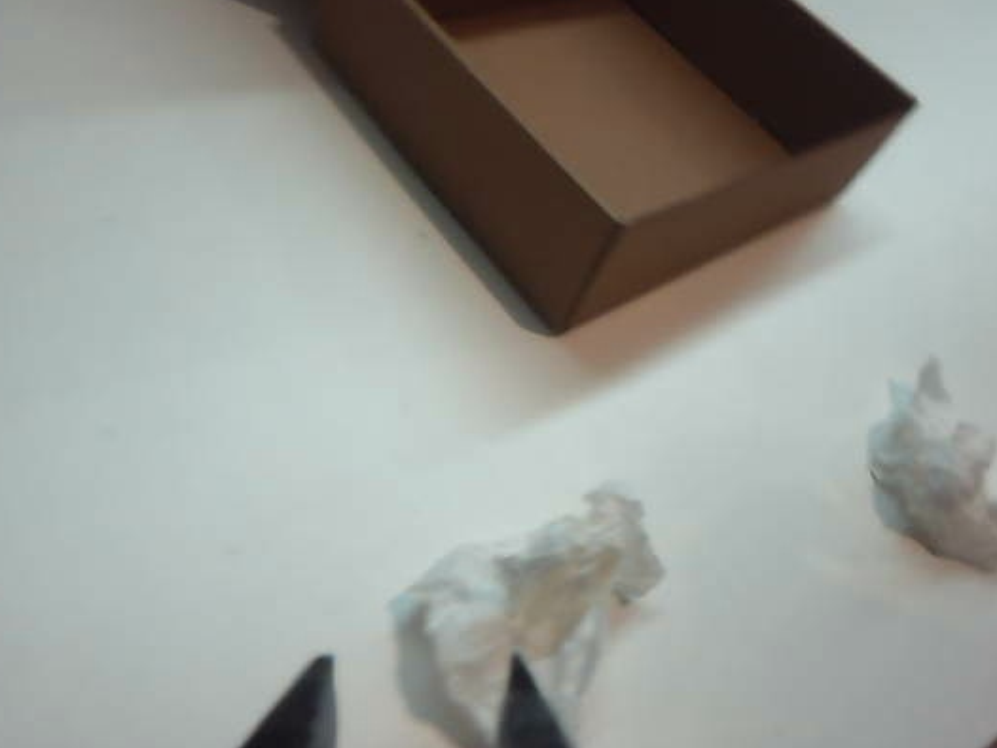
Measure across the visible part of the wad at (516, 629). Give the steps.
Real span ≈ 8.3 cm
Opposite edges: (414, 714), (645, 524)
Span in the image = √((645 - 414)² + (714 - 524)²) = 299 px
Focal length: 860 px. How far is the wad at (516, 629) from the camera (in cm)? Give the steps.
Distance = focal length · real span / span in the image = 860 · 8.3 / 299 = 23.9 cm
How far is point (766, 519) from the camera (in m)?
0.31
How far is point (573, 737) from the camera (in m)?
0.24
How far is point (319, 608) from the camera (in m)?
0.24
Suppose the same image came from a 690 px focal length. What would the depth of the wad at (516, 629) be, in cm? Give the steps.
Distance = focal length · real span / span in the image = 690 · 8.3 / 299 = 19.2 cm
